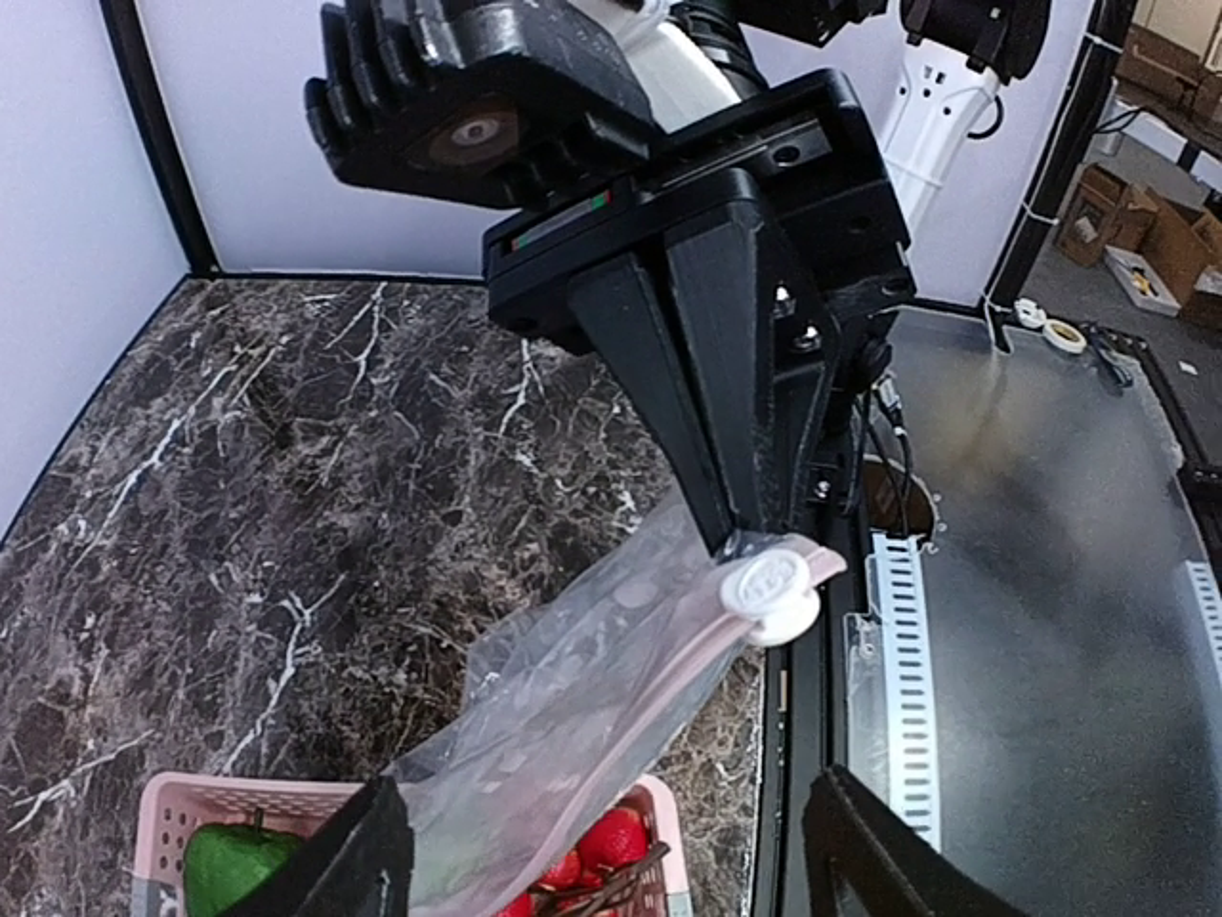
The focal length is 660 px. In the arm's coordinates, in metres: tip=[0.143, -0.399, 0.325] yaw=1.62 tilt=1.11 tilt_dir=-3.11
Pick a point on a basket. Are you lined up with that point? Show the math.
Basket: at (180, 803)
Going straight down, the gripper lands at: (591, 882)
Offset right in the image: about -0.239 m
Offset up in the image: about 0.017 m
Image right, in the arm's axes = (cos(yaw), sin(yaw)) = (cos(1.62), sin(1.62)) = (-0.049, 0.999)
Image up, in the arm's axes = (-sin(yaw), cos(yaw)) = (-0.999, -0.049)
Move = offset right * image right + offset up * image up = -0.239 * (-0.049, 0.999) + 0.017 * (-0.999, -0.049) = (-0.005, -0.240) m
Goal = tip + move = (0.143, -0.399) + (-0.005, -0.240) = (0.138, -0.639) m
Length of the move = sqrt((-0.005)^2 + (-0.240)^2) = 0.240 m
Lined up (within 0.02 m)? 0.240 >= 0.02, so no
